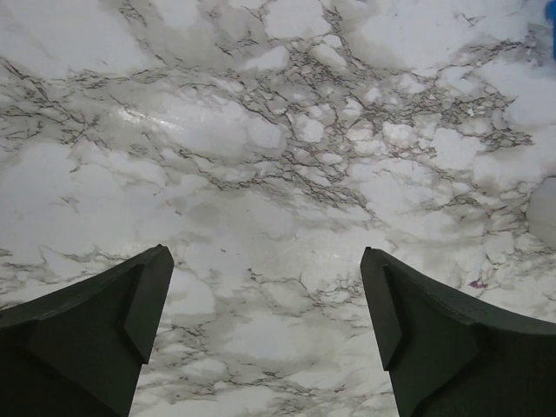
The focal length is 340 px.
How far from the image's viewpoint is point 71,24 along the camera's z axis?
26.1 centimetres

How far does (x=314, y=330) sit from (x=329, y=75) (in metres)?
0.259

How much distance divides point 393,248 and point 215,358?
22.0 centimetres

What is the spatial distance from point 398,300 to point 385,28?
11.42 inches

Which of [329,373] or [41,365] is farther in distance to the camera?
[329,373]

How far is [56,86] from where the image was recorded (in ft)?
0.879

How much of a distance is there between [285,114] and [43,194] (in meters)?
0.218

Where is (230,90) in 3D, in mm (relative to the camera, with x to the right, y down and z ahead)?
(-44, -106, 296)

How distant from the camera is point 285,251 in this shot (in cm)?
34.0

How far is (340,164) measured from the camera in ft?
1.089

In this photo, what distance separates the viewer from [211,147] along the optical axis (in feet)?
0.994

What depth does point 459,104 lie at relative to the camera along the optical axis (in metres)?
0.345

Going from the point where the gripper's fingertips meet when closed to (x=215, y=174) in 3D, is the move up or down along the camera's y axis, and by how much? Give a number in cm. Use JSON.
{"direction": "up", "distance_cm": 5.4}

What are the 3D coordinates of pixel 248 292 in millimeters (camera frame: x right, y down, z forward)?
(-32, 80, 341)

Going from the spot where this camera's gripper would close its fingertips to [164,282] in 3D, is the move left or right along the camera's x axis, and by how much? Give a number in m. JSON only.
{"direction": "left", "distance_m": 0.043}

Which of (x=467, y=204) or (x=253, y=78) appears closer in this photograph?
(x=253, y=78)

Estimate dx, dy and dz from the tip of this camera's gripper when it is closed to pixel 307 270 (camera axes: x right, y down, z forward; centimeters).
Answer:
(3.4, 4.0, 20.0)

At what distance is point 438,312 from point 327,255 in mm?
270

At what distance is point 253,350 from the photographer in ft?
1.168

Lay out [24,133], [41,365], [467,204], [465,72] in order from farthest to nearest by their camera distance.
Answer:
1. [467,204]
2. [465,72]
3. [24,133]
4. [41,365]

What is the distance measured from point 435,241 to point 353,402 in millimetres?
213

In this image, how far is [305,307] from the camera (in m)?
0.358

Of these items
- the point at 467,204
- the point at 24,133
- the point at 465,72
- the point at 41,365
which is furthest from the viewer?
the point at 467,204

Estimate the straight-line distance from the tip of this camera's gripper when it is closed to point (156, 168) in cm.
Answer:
18.9

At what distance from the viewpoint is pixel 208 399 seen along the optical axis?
358 mm

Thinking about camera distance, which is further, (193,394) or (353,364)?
(353,364)

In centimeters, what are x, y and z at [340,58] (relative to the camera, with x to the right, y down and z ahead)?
(5.5, -14.1, 31.0)
